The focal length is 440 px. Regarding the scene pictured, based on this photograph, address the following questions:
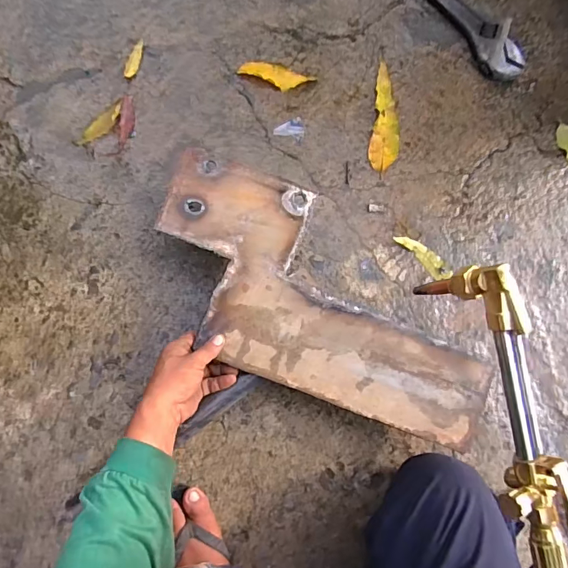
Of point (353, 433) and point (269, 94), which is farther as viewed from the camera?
point (269, 94)

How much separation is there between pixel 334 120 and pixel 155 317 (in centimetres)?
42.3

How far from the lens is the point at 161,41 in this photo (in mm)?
746

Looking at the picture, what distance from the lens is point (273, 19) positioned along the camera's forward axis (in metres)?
0.778

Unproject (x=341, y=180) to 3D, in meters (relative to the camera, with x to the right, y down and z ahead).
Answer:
(0.088, -0.157, 0.718)

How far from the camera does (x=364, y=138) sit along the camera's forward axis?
74.1 cm

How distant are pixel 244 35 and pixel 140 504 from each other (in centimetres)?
71.9

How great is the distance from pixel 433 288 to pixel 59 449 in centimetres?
52.7

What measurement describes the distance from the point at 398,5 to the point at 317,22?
0.147 meters

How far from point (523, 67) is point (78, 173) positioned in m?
0.747

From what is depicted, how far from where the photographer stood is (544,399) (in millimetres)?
677

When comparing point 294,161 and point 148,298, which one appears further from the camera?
point 294,161

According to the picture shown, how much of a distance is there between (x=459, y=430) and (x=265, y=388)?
0.267 metres

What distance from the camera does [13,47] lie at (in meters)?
0.720

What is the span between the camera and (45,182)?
0.662 meters

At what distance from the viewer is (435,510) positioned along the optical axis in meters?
0.471

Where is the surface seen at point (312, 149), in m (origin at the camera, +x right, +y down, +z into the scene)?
(0.042, -0.205, 0.724)

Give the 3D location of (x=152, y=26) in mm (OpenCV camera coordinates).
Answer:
(-215, -407, 751)

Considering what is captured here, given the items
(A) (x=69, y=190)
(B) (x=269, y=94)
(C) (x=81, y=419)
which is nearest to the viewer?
(C) (x=81, y=419)

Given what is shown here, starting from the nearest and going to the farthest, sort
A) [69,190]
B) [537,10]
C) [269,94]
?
[69,190]
[269,94]
[537,10]

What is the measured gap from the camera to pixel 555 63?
83.2 cm

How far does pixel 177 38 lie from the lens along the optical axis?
751mm
